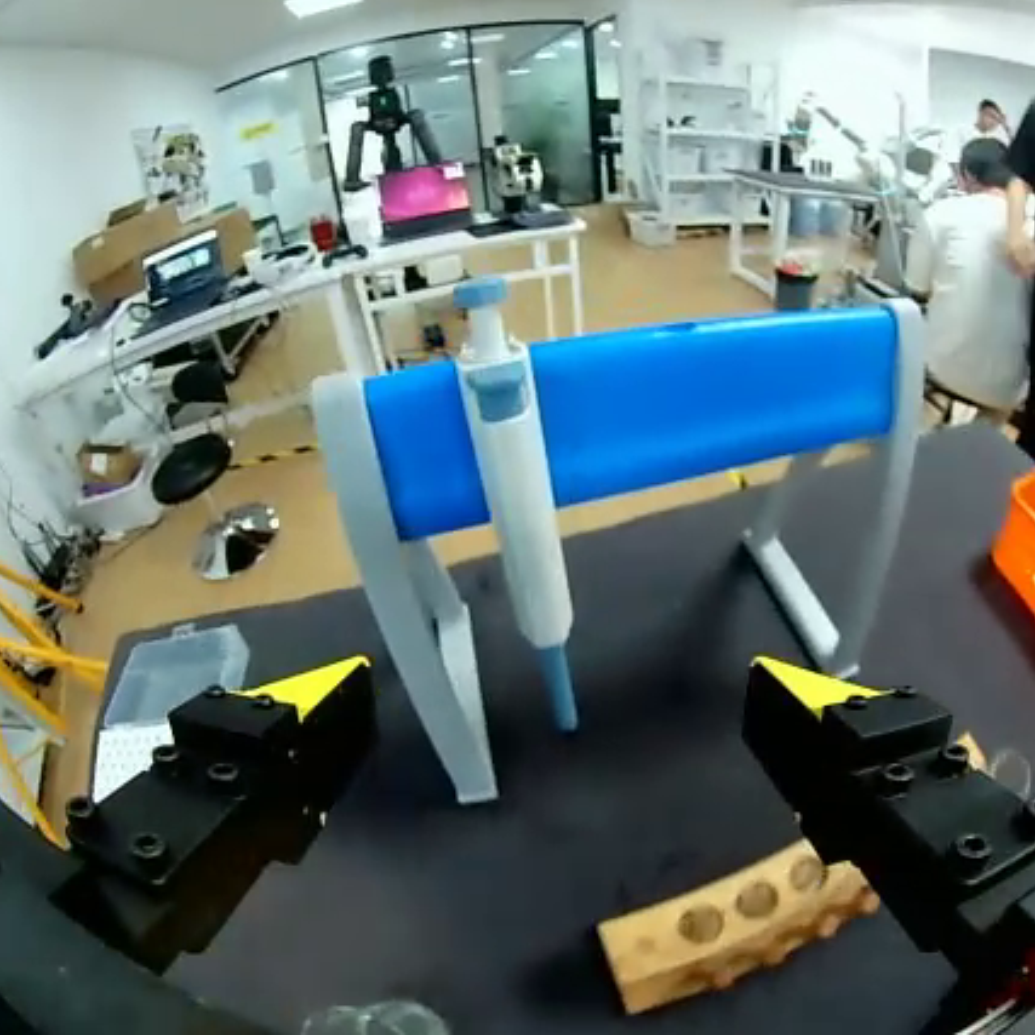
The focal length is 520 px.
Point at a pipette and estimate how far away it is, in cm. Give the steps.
Location: (519, 502)
Edge pixels: (490, 511), (554, 499)
Size in pixels = sqrt((554 - 490)^2 + (511 - 499)^2) = 65 px
Real size ≈ 2.4 cm
Depth = focal length * real size / size in pixels = 520 * 2.4 / 65 = 19.2 cm
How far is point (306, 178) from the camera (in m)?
4.256
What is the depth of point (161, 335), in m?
1.287
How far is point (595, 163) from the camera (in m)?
4.927
